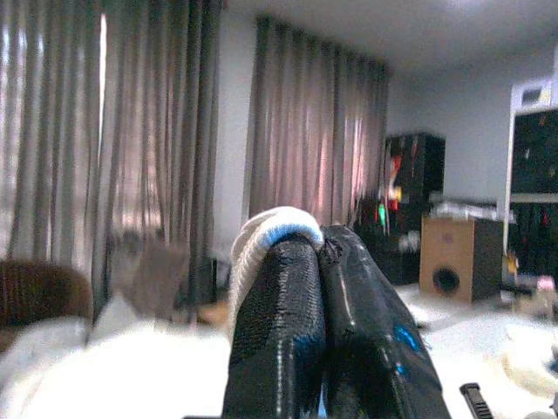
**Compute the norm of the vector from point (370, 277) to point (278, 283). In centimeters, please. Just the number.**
1.9

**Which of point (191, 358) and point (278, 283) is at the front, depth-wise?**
point (278, 283)

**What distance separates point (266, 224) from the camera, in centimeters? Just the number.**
8.6

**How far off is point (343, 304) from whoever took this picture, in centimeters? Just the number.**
6.6

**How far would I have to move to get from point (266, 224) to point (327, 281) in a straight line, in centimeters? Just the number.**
2.2

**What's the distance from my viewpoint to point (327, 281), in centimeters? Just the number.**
7.3

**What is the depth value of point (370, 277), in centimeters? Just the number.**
7.1

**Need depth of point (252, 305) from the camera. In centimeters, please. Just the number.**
6.7

